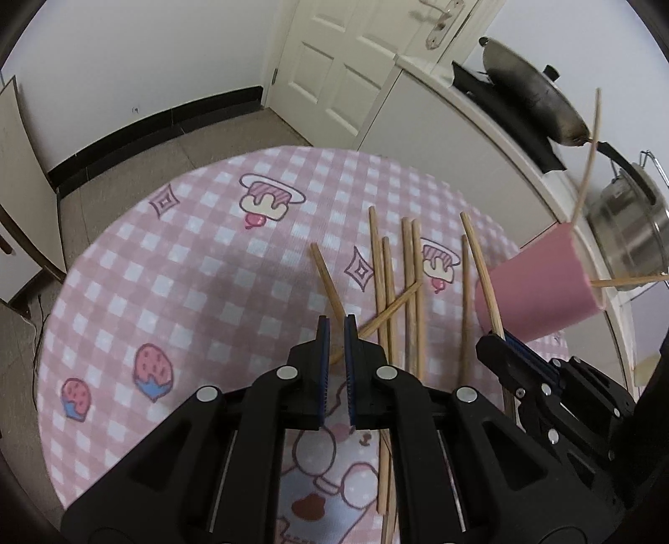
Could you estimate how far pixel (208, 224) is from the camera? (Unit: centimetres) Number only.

16.1

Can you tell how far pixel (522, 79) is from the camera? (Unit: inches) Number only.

11.8

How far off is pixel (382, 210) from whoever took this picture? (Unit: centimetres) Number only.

22.3

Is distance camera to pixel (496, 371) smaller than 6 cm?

no

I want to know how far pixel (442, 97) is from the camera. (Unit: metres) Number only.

0.350

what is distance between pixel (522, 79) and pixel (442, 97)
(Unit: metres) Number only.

0.188

